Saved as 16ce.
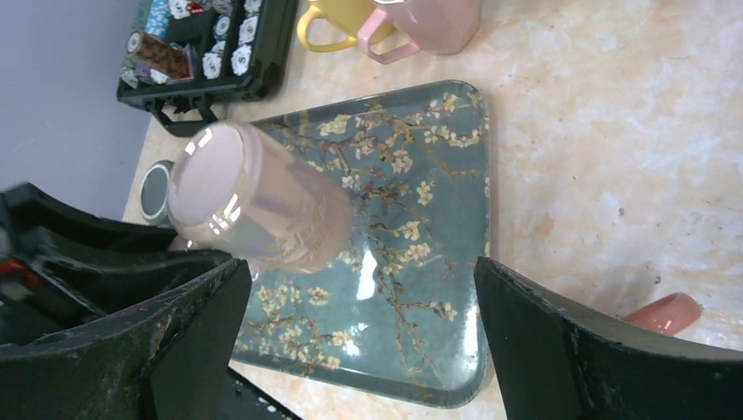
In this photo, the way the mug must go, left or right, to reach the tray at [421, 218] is right.
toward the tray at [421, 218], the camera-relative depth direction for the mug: farther
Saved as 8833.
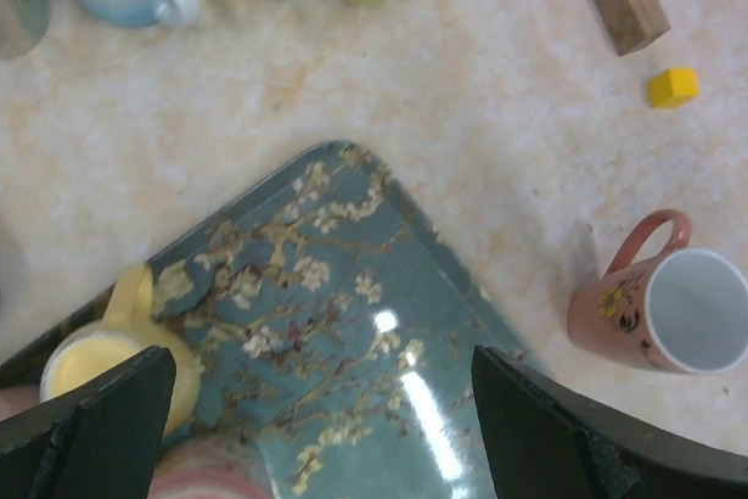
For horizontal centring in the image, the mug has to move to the left.
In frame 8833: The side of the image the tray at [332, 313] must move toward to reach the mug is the right.
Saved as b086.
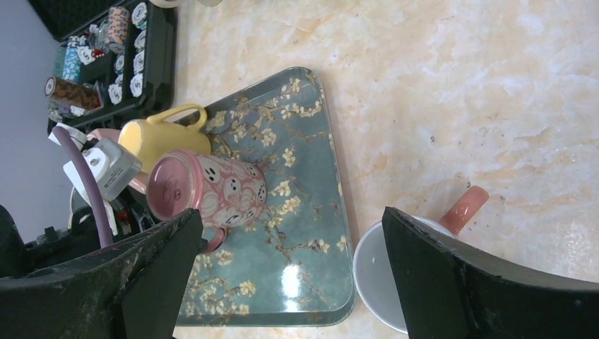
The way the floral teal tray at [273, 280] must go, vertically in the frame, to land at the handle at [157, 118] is up.
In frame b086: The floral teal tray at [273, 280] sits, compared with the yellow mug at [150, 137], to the right in the photo.
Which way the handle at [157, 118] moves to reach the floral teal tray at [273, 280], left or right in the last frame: right.
